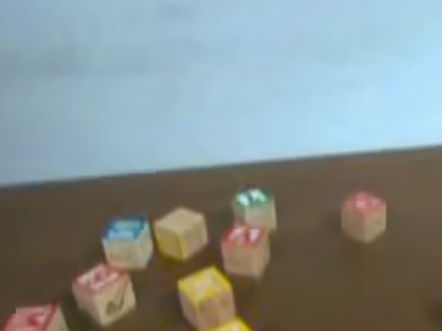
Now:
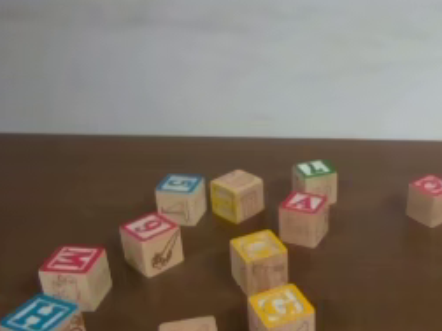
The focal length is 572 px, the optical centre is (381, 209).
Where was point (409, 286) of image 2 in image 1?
[347, 303]
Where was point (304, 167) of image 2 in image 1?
[242, 198]
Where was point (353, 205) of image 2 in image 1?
[292, 228]
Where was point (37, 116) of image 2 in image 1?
out of view
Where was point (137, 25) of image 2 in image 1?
[64, 75]
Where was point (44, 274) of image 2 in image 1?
out of view
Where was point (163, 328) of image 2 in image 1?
out of view
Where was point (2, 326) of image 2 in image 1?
out of view
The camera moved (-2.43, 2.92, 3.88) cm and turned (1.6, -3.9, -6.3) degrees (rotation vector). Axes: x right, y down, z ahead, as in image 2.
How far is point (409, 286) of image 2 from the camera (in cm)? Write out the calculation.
Match in image 1: (347, 303)
Lens distortion: small
With the camera's turn undone = (347, 303) rotated by (-1.6, 3.9, 6.3) degrees = (375, 317)
Shift in x = 375 - 409 = -34 px
Pixels from centre = 375 - 381 = -6 px
Depth = (focal length * move right - pixels from centre * move ahead) / shift = (572 * (-2.43) - (-6) * 3.88) / (-34) = (-1389.96 - (-23.28)) / (-34) = -1366.68 / (-34) = 40.2 cm
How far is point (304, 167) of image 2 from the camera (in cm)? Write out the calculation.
Match in image 1: (242, 198)
Lens distortion: small
With the camera's turn undone = (242, 198) rotated by (-1.6, 3.9, 6.3) degrees = (284, 201)
Shift in y = 201 - 167 = 34 px
Pixels from centre = 201 - 209 = -8 px
Depth = (focal length * move down - pixels from centre * move ahead) / shift = (572 * 2.92 - (-8) * 3.88) / 34 = (1670.24 - (-31.04)) / 34 = 1701.28 / 34 = 50.0 cm
